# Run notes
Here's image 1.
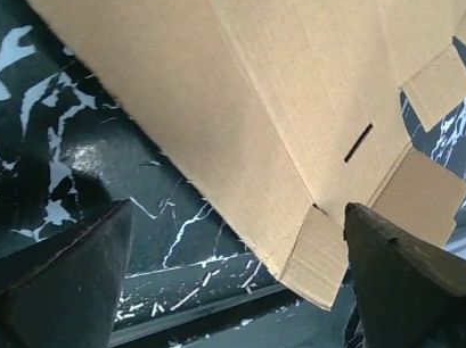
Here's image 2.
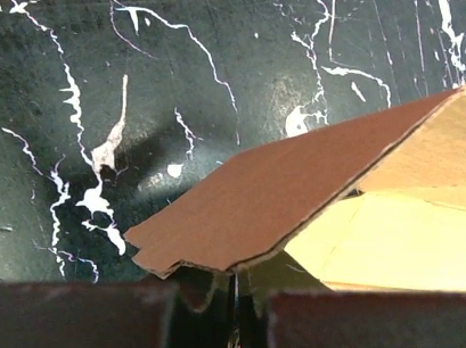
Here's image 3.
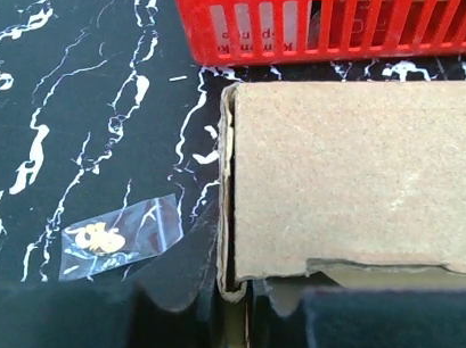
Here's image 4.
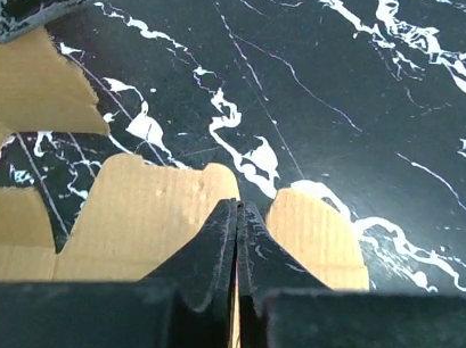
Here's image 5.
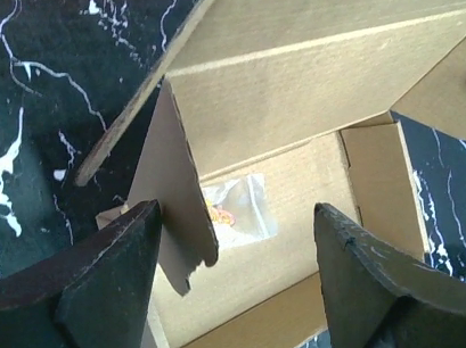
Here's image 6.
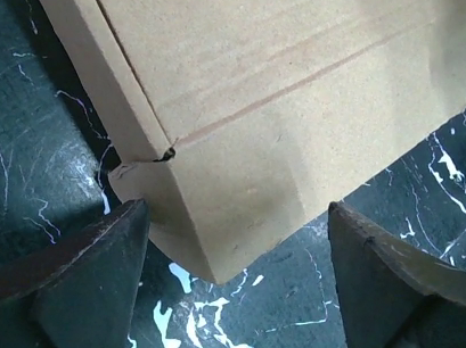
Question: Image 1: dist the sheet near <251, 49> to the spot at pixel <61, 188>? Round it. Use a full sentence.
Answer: The actual distance between the sheet near <251, 49> and the spot at pixel <61, 188> is close to 9 cm.

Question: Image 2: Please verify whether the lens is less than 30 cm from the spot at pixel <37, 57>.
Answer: Yes.

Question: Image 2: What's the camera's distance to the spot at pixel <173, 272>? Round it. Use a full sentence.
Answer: From the lens, the spot at pixel <173, 272> is about 9 cm away.

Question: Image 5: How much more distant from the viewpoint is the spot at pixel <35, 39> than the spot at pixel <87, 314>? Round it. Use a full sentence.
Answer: The depth of the spot at pixel <35, 39> minus the depth of the spot at pixel <87, 314> comes out to 15 cm.

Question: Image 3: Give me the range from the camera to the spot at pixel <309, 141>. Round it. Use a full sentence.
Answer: The spot at pixel <309, 141> sits 10 cm from the camera.

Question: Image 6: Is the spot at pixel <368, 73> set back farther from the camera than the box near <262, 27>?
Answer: Yes.

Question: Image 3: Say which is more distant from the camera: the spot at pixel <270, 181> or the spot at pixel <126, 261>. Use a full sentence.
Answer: As for the spot at pixel <270, 181> and the spot at pixel <126, 261>, the farther away is the spot at pixel <126, 261>.

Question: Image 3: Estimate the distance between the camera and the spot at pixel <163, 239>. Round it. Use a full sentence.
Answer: Measured from the camera, the spot at pixel <163, 239> is 24 cm away.

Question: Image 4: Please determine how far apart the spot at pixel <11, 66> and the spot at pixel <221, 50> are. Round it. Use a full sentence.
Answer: In the real scene, the spot at pixel <11, 66> and the spot at pixel <221, 50> are separated by 12 cm, point to point.

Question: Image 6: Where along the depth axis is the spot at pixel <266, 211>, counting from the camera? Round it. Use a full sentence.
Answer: The spot at pixel <266, 211> is at a depth of 15 cm.

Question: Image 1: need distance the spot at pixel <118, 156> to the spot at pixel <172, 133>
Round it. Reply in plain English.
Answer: Straight-line distance, the spot at pixel <118, 156> to the spot at pixel <172, 133>: 2 cm.

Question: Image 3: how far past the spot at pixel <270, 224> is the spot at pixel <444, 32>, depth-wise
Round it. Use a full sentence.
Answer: The spot at pixel <444, 32> sits deeper in the scene than the spot at pixel <270, 224>, by 19 cm.

